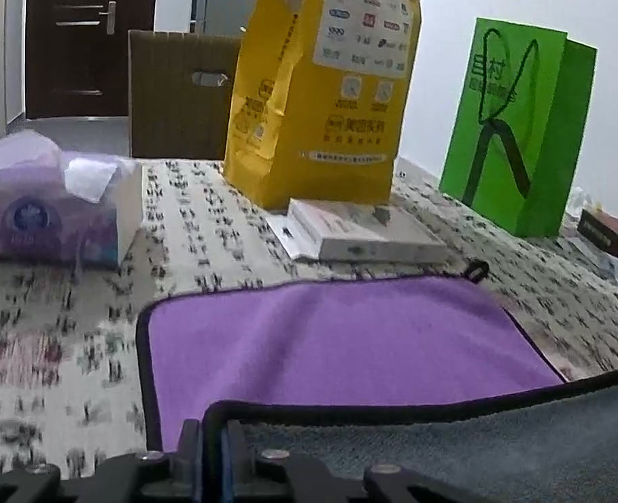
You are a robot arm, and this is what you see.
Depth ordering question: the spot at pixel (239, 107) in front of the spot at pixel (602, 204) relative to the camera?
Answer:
yes
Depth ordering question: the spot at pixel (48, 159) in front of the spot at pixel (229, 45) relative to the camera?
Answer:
yes
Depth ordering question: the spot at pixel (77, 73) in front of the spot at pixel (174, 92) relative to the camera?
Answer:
no
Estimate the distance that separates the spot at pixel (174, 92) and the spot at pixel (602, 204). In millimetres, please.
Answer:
approximately 966 mm
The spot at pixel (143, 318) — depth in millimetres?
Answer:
approximately 306 mm
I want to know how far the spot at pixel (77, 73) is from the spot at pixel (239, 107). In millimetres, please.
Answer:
approximately 4191 mm
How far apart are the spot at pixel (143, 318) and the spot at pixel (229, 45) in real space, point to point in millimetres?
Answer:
approximately 1000 mm
